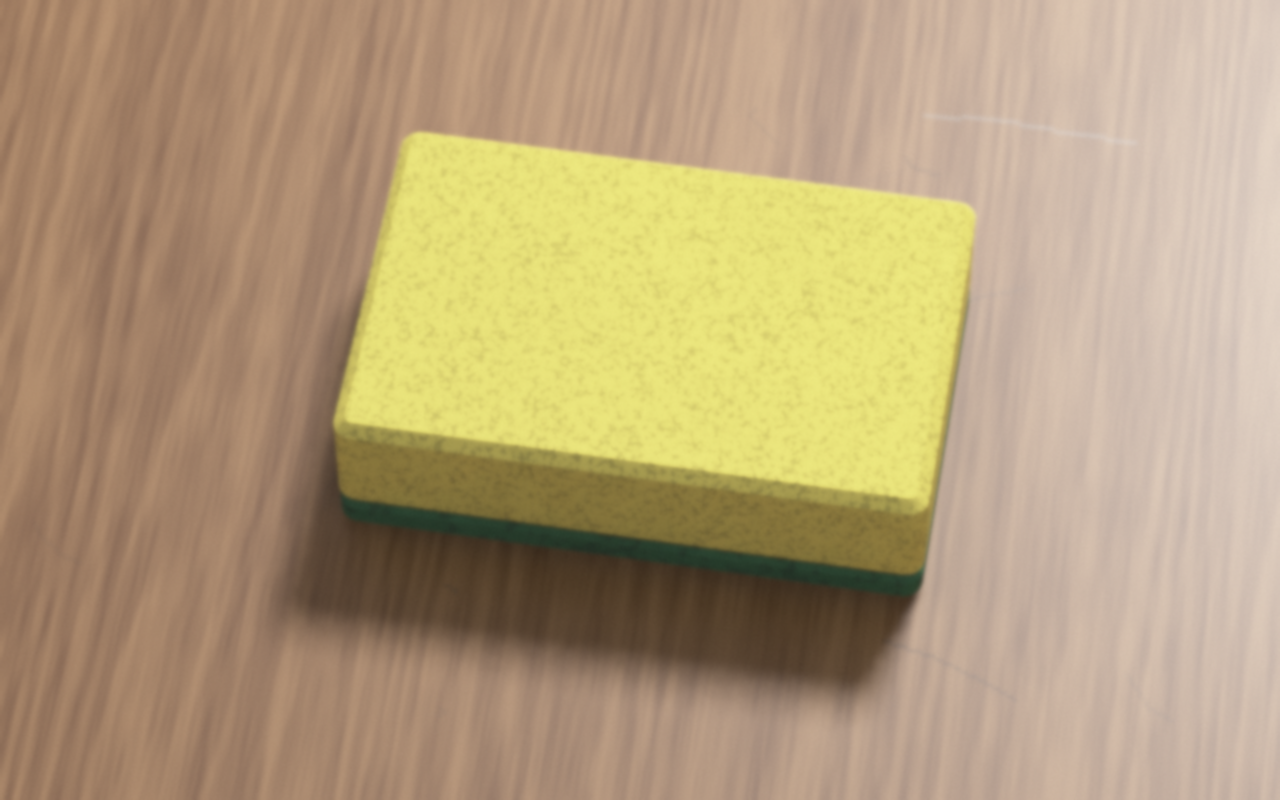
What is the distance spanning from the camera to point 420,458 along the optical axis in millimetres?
905

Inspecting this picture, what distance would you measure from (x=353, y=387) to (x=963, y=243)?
10.9 centimetres

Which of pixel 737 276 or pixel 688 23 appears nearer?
pixel 737 276

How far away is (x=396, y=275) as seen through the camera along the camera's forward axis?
92.1 centimetres

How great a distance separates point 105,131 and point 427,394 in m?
0.104

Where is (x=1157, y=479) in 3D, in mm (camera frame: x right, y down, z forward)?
(90, 14, 930)

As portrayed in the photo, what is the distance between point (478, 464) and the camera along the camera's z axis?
0.904 meters

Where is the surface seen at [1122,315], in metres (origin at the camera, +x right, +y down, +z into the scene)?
(0.086, -0.015, 0.950)

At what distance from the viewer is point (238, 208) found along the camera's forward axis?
0.965 m

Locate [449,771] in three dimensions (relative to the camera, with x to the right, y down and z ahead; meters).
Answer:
(-0.032, 0.063, 0.897)

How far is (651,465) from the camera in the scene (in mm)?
898

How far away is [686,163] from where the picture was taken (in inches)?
38.19

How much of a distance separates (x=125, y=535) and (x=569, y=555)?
7.7 cm

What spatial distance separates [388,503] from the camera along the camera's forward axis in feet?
3.013

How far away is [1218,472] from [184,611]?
182 millimetres

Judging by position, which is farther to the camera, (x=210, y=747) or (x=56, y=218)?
(x=56, y=218)

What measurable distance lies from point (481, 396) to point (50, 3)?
0.461 feet

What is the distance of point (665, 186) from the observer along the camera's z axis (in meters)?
0.931

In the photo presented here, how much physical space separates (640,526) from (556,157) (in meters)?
0.070

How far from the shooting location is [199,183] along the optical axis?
0.968 metres
